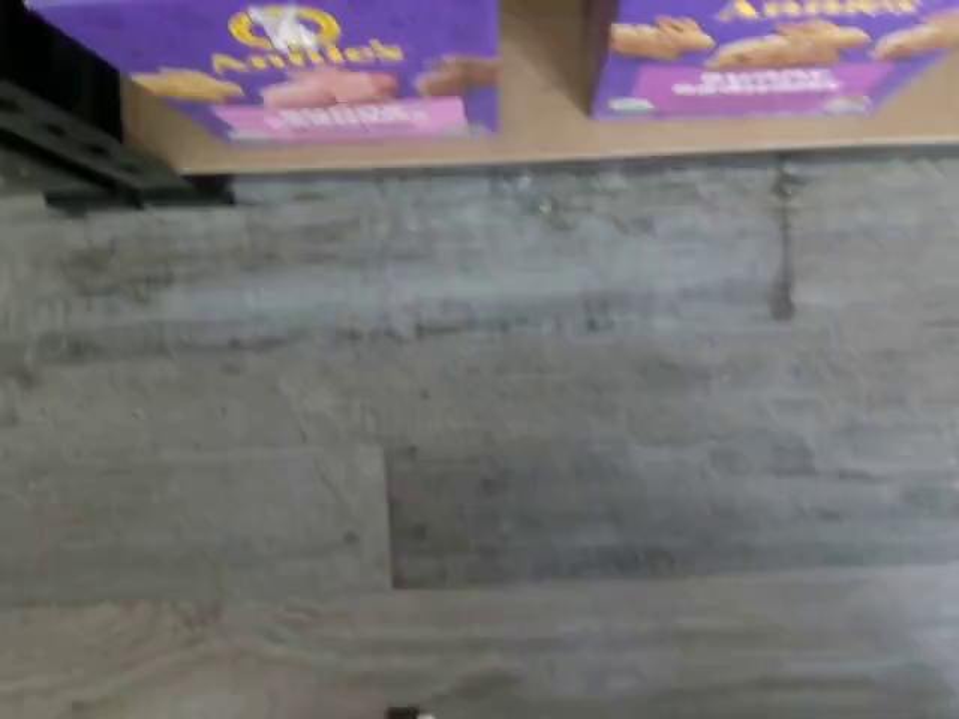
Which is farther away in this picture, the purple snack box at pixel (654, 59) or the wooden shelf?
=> The wooden shelf
